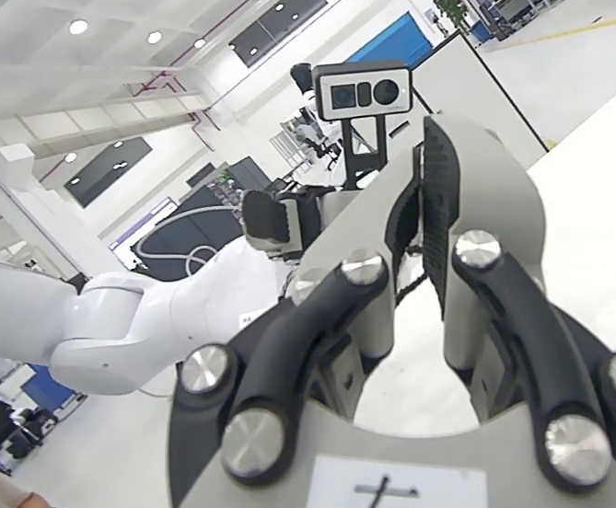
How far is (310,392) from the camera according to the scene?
7.8 centimetres

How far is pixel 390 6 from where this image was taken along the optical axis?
5560 millimetres

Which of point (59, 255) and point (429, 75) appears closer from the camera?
point (429, 75)

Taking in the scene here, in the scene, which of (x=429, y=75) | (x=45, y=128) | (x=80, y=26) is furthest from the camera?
(x=45, y=128)

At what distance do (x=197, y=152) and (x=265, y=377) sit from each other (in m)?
6.43

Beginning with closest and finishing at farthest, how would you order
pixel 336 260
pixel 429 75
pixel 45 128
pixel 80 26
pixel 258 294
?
pixel 336 260, pixel 258 294, pixel 429 75, pixel 80 26, pixel 45 128

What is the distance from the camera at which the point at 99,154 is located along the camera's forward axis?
246.29 inches

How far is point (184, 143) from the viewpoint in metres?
6.18

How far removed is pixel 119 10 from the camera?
4.93 meters

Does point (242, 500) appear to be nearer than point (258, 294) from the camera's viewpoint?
Yes

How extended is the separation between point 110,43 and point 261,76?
185.4 centimetres

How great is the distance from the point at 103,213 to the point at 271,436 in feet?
22.21

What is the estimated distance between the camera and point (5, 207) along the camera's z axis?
16.167ft

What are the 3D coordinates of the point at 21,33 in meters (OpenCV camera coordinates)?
(-2.805, -2.099, 4.361)

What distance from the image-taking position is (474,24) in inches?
210.25

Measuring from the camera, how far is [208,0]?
573.8 centimetres

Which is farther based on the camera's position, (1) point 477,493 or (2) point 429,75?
(2) point 429,75

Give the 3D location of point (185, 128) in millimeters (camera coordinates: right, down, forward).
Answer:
(-1650, -1686, 6196)

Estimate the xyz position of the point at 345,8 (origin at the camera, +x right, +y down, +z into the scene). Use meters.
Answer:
(0.487, -3.358, 5.639)

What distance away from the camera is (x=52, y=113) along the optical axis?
5652mm

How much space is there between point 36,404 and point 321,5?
555.3cm
